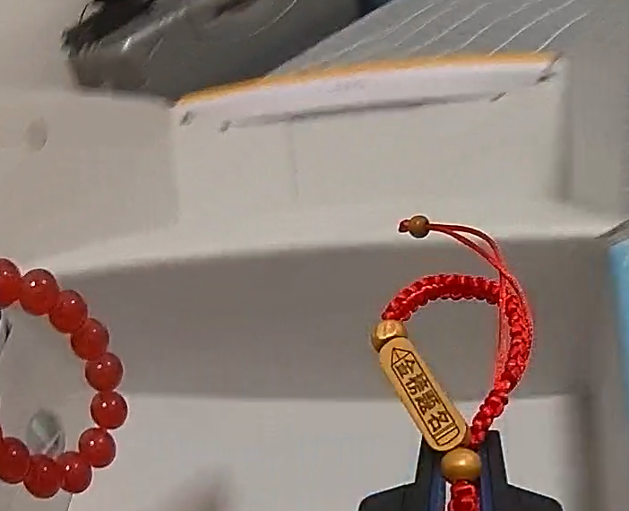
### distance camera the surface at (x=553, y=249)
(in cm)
19.4

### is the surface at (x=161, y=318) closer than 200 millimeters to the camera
No

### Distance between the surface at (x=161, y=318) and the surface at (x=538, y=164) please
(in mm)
292

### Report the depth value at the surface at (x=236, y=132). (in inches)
18.7

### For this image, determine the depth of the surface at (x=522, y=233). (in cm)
19.5

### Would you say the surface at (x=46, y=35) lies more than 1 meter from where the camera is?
No

